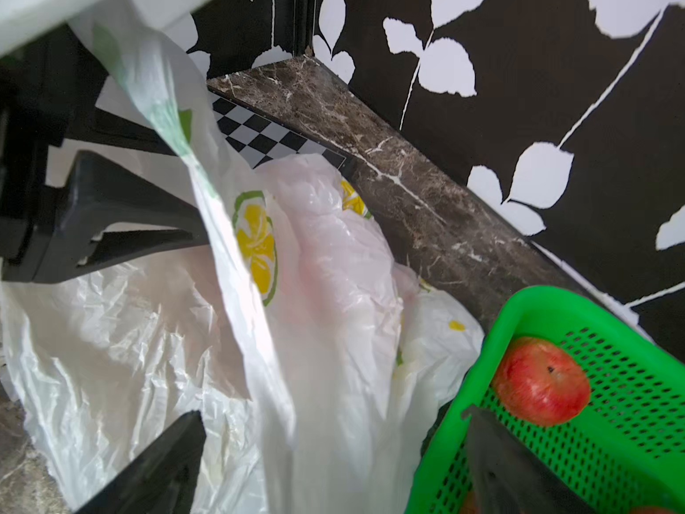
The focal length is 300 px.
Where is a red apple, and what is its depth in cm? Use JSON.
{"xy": [541, 386], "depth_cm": 25.6}
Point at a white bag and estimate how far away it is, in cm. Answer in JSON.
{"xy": [164, 340], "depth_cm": 17.8}
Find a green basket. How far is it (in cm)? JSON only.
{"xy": [659, 443], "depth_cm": 28.1}
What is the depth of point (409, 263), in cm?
38.9
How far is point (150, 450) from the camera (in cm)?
7.2
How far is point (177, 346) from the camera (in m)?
0.179
